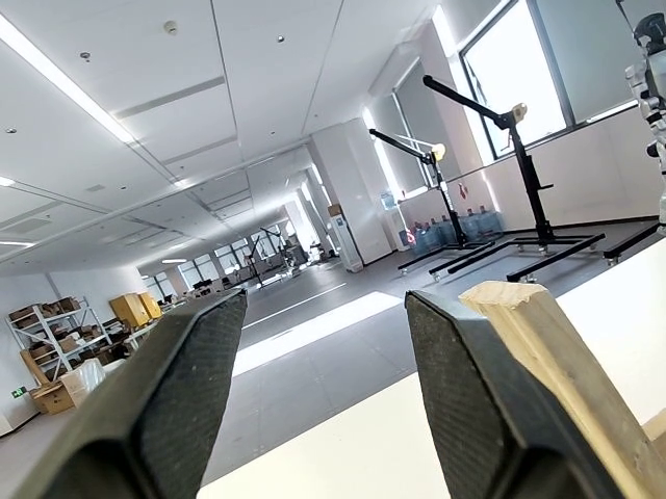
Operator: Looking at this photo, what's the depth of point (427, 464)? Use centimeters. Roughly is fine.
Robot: Somewhere near 36 centimeters.
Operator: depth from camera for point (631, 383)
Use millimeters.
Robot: Roughly 350 millimeters from the viewpoint.
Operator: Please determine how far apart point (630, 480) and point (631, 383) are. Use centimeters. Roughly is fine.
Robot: Roughly 31 centimeters.
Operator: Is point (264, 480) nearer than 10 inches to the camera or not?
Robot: No
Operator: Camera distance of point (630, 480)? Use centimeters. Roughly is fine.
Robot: 13 centimeters, roughly.
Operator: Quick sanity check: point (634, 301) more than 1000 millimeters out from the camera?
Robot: No
